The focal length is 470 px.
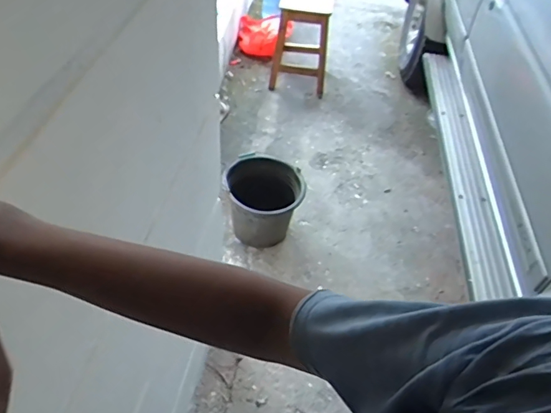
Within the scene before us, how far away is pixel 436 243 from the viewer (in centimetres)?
204.6

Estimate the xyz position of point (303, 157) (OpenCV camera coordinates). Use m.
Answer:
(0.146, -0.258, 2.471)

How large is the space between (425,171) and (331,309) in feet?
7.309

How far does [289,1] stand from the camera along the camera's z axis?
2637 millimetres

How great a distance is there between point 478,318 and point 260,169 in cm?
170.3

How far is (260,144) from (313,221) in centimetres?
61.2

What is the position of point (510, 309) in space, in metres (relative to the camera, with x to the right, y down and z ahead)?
(0.135, 0.059, 0.272)

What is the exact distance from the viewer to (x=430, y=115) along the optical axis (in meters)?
2.787

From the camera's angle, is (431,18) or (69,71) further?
(431,18)

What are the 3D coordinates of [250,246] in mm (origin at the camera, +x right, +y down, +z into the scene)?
(-106, 167, 1951)

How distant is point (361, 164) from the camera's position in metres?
2.455

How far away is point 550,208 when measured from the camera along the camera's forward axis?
1348mm

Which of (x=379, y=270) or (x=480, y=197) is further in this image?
(x=379, y=270)

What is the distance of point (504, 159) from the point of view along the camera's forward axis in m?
1.347

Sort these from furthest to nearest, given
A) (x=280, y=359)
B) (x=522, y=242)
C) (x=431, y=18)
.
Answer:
(x=431, y=18) > (x=522, y=242) > (x=280, y=359)

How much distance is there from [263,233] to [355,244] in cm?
41.6

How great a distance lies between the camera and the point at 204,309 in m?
0.359

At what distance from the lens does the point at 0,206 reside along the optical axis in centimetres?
30.6

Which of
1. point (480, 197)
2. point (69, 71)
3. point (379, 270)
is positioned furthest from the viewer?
point (379, 270)

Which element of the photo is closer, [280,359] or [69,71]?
[280,359]

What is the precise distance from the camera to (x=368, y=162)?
8.084ft

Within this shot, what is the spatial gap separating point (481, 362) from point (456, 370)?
0.014 metres

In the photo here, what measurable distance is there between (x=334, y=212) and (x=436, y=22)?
3.637 feet
